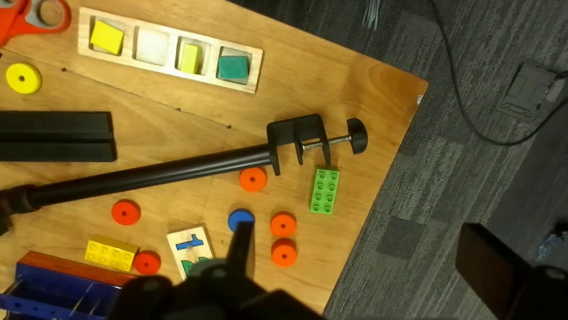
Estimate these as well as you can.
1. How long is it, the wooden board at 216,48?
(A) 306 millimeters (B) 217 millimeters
B
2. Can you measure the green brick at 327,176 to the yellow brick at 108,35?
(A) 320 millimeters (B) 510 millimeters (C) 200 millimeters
A
